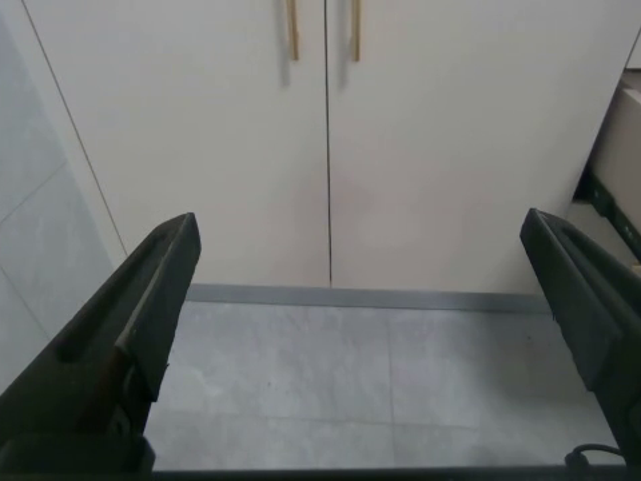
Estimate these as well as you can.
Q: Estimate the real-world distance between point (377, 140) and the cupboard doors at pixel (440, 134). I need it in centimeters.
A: 10.1 cm
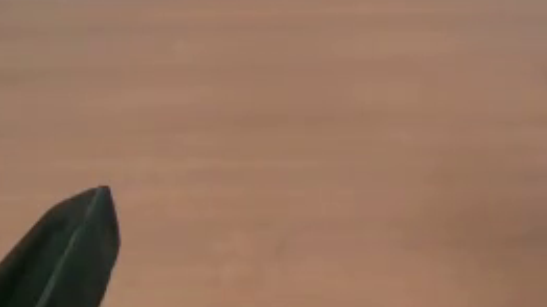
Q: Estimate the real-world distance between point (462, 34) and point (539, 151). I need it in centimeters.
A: 25.8 cm
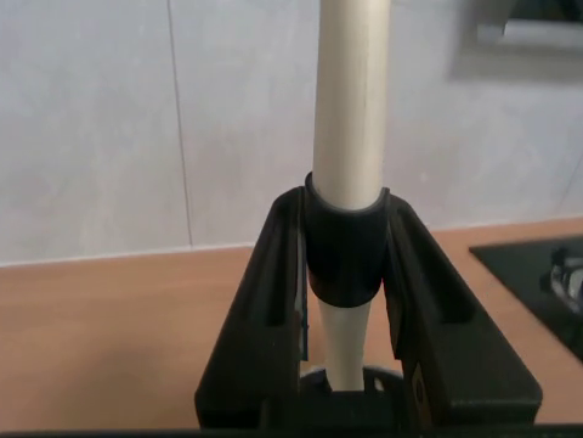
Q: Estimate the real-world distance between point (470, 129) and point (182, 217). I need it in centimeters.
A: 60.4 cm
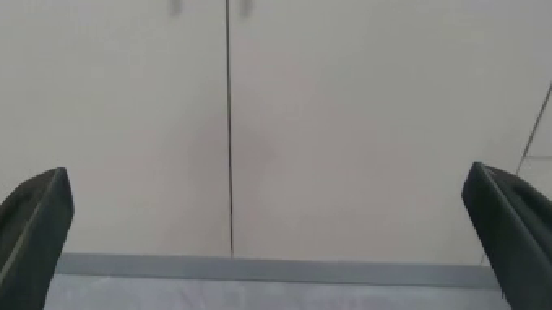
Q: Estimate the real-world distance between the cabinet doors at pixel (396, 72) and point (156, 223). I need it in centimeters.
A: 44.5 cm
